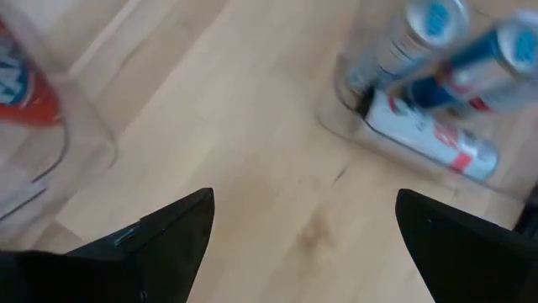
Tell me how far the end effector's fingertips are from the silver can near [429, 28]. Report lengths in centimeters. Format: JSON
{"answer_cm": 20.0}
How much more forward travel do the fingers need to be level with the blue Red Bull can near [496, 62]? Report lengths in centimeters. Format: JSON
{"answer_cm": 15.6}
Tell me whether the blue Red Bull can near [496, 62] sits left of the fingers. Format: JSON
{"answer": false}
